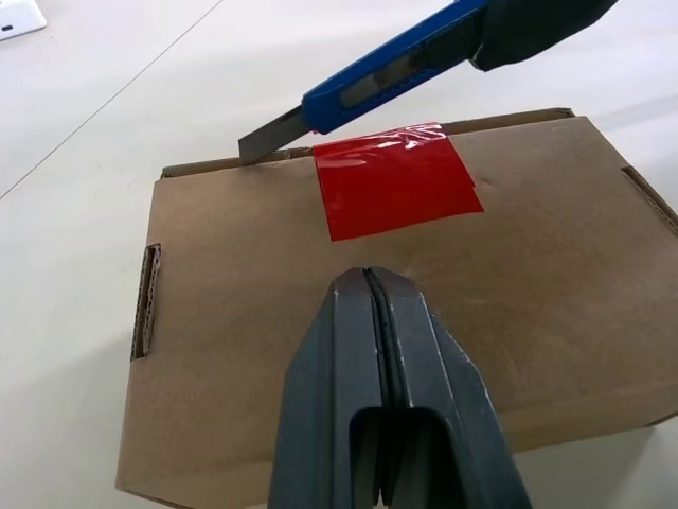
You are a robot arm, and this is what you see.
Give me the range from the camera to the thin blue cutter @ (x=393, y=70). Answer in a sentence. The distance from the camera to the thin blue cutter @ (x=393, y=70) is 143 mm.
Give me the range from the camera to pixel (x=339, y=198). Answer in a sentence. The distance from the camera to pixel (x=339, y=198) is 131 mm.
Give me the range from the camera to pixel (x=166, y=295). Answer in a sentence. The distance from the camera to pixel (x=166, y=295) is 113 mm.
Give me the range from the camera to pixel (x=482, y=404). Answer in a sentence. The distance from the camera to pixel (x=482, y=404) is 59 mm.
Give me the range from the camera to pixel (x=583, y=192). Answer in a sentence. The distance from the camera to pixel (x=583, y=192) is 128 mm.
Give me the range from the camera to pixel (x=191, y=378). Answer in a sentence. The distance from the camera to pixel (x=191, y=378) is 97 mm.
